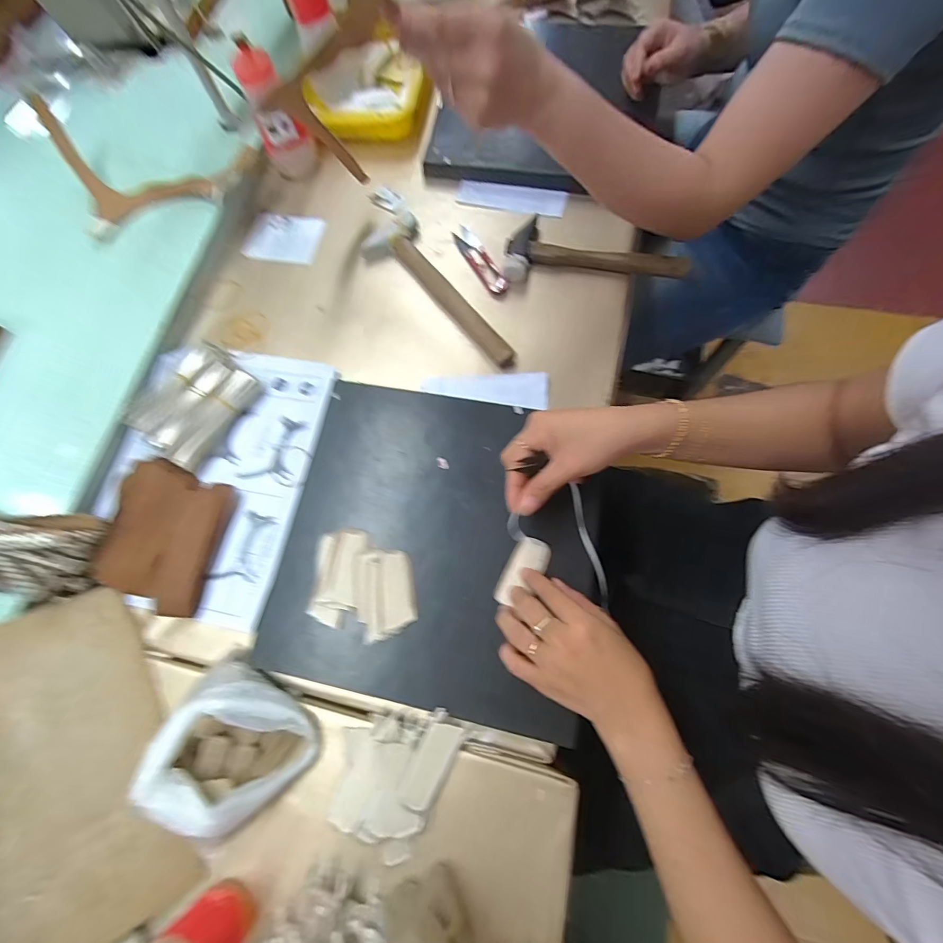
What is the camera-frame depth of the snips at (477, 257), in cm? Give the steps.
Edge pixels: (454, 231), (502, 297)
Real size across the line of sight ≈ 10.3 cm
Apparent size = sqrt((502 - 454)^2 + (297 - 231)^2) = 82 px
Focal length ≈ 420 px
Distance = focal length * real size / apparent size = 420 * 10.3 / 82 = 52.8 cm
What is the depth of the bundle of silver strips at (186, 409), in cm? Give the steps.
Edge pixels: (234, 358), (153, 451)
Real size across the line of sight ≈ 14.2 cm
Apparent size = sqrt((234 - 153)^2 + (451 - 358)^2) = 123 px
Distance = focal length * real size / apparent size = 420 * 14.2 / 123 = 48.5 cm
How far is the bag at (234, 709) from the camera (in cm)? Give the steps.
Edge pixels: (282, 689), (170, 831)
Real size across the line of sight ≈ 15.4 cm
Apparent size = sqrt((282 - 170)^2 + (831 - 689)^2) = 181 px
Distance = focal length * real size / apparent size = 420 * 15.4 / 181 = 35.7 cm
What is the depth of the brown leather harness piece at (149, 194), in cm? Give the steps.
Edge pixels: (28, 101), (259, 157)
Real size across the line of sight ≈ 30.2 cm
Apparent size = sqrt((259 - 28)^2 + (157 - 101)^2) = 238 px
Distance = focal length * real size / apparent size = 420 * 30.2 / 238 = 53.3 cm
